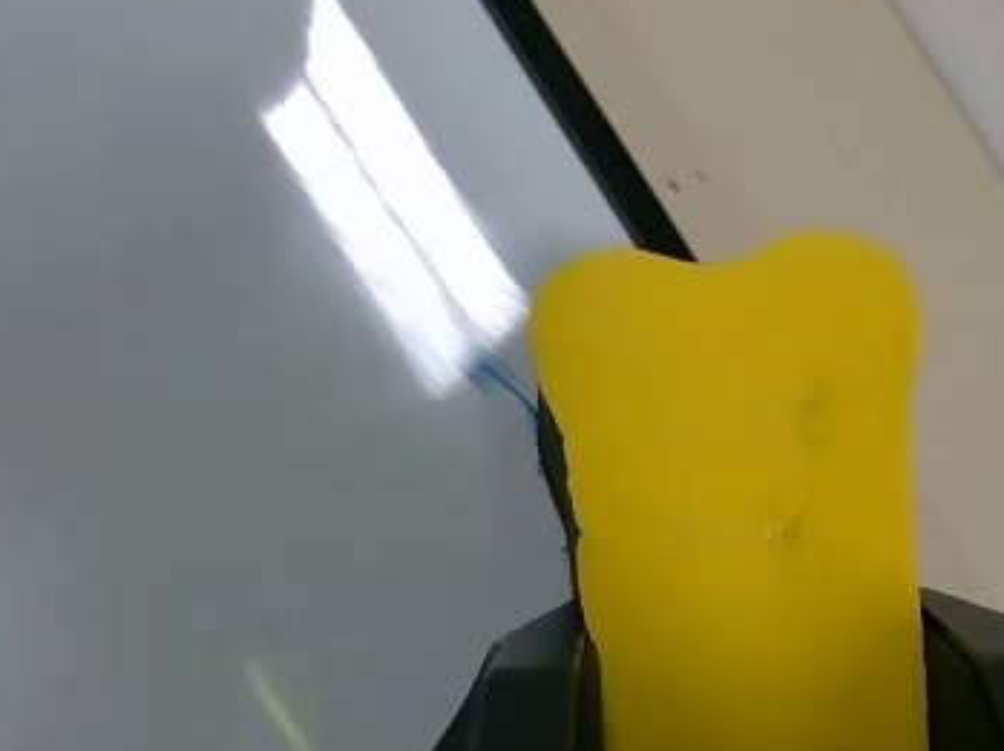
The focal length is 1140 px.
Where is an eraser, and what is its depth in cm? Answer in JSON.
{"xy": [740, 424], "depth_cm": 9.2}
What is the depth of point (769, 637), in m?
0.086
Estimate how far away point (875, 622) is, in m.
0.087
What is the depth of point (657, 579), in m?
0.087
